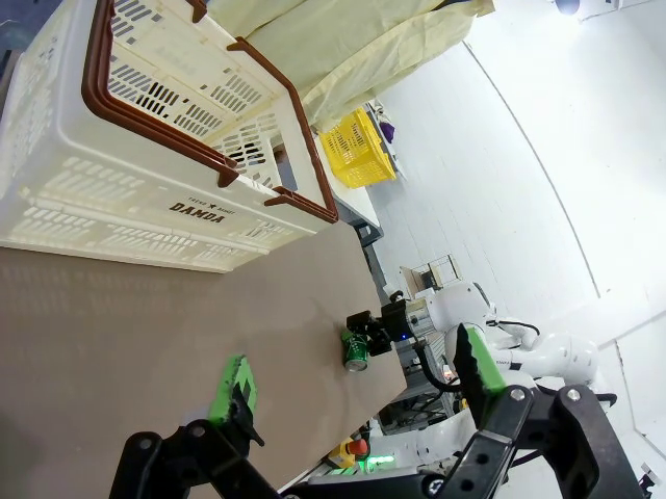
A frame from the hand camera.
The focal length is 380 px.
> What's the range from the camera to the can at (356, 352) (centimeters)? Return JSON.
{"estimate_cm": 83}
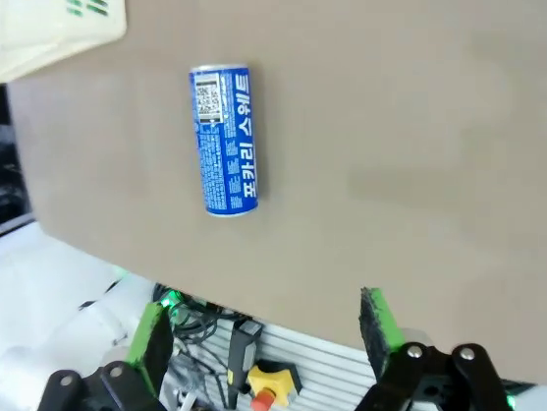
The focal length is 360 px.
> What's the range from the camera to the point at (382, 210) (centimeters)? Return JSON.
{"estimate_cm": 31}
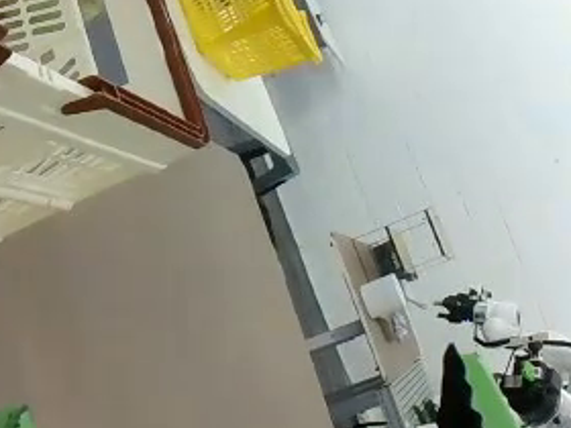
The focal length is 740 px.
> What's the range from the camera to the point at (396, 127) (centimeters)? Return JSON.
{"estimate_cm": 459}
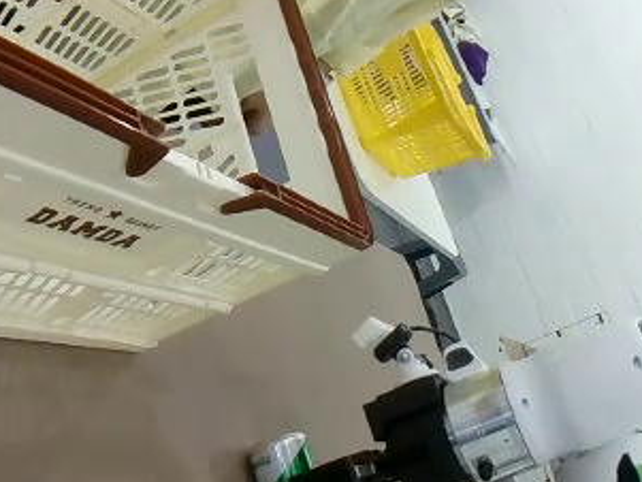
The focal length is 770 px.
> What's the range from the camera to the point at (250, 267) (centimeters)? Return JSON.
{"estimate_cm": 48}
